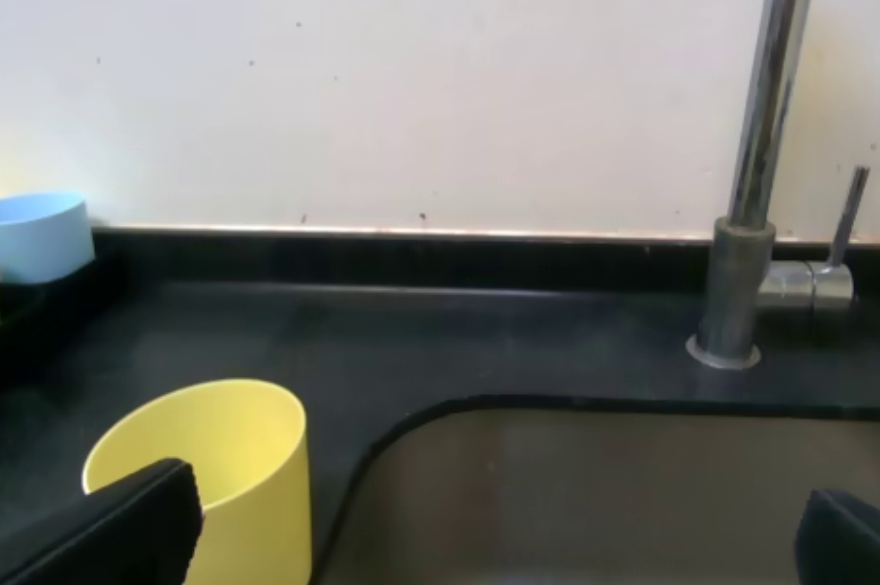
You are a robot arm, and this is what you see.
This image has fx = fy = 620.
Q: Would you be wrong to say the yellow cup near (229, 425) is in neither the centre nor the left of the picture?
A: yes
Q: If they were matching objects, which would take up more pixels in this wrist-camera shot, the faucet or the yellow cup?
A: the yellow cup
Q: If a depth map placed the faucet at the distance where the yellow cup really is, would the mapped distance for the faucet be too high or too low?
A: too low
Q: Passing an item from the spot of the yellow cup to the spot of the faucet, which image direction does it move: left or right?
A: right
